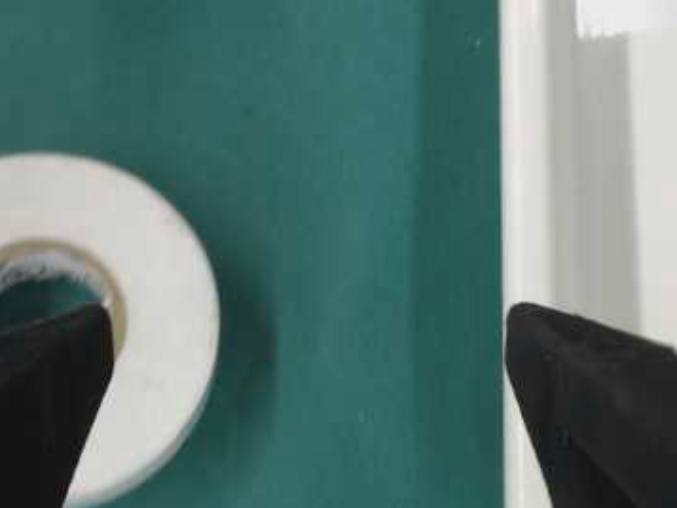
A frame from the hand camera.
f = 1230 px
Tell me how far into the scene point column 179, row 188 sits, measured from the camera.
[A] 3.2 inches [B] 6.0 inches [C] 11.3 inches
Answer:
[C] 11.3 inches
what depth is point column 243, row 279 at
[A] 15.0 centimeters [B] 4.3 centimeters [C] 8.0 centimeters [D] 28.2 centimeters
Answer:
[D] 28.2 centimeters
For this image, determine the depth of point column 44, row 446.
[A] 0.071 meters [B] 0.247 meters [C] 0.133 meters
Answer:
[C] 0.133 meters
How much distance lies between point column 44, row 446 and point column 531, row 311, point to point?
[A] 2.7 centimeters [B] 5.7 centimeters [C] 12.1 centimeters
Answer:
[B] 5.7 centimeters
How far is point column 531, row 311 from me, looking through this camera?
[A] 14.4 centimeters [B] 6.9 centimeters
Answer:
[A] 14.4 centimeters
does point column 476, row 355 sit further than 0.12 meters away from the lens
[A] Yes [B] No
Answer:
[A] Yes
